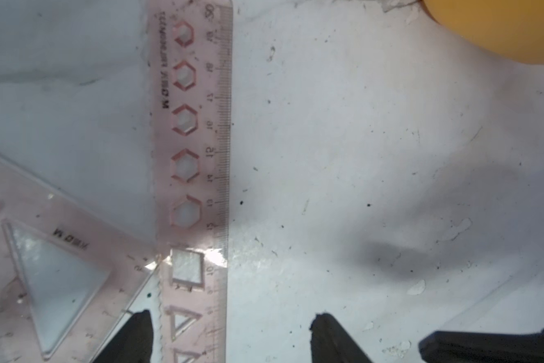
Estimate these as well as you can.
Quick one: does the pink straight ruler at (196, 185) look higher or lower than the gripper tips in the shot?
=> higher
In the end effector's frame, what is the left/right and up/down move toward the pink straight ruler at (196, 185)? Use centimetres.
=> left by 1.7 centimetres / up by 3.2 centimetres
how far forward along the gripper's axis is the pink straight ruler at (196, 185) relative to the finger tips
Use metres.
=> 0.038 metres
